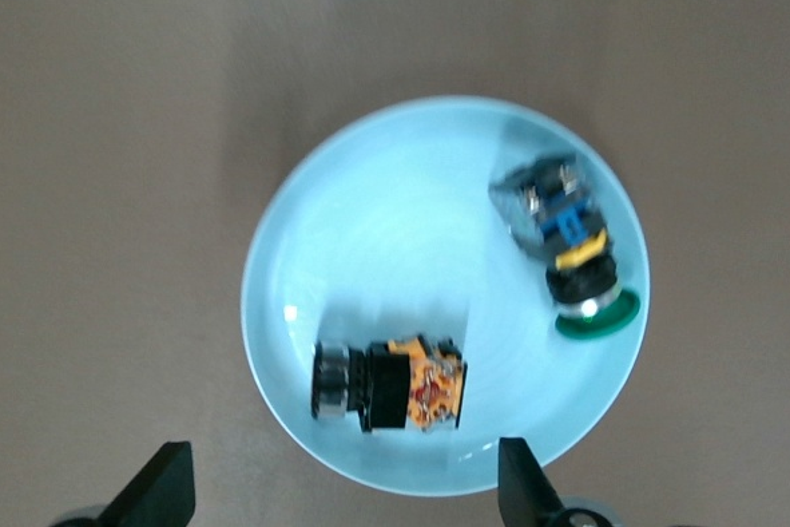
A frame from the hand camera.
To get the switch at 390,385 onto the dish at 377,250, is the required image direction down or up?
Up.
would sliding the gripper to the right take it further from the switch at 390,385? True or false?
False.
